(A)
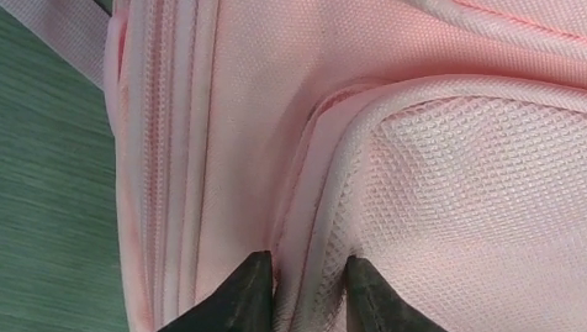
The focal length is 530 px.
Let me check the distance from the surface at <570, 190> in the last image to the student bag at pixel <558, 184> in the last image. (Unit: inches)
Roughly 0.2 in

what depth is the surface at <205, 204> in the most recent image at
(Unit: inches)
Roughly 5.4 in

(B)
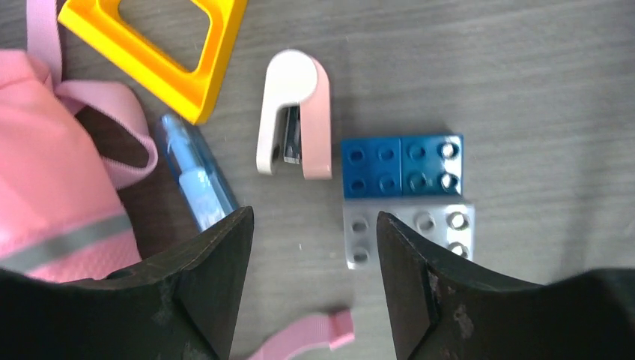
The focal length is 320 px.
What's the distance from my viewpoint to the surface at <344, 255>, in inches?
Roughly 8.2 in

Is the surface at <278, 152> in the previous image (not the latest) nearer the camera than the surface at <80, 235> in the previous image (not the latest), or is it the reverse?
The surface at <278, 152> in the previous image (not the latest)

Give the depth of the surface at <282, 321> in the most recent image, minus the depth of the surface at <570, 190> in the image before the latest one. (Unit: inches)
3.3 in

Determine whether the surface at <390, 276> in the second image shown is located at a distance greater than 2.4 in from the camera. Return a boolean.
True

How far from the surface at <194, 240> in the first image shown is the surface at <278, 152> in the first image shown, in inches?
Roughly 1.3 in

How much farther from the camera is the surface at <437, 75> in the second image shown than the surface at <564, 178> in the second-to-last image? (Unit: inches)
1.6 in

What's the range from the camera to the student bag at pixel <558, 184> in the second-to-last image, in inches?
Roughly 5.5 in

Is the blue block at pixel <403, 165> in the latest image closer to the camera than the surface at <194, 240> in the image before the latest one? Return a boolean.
False

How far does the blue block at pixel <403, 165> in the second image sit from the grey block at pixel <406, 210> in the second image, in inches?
Roughly 1.0 in

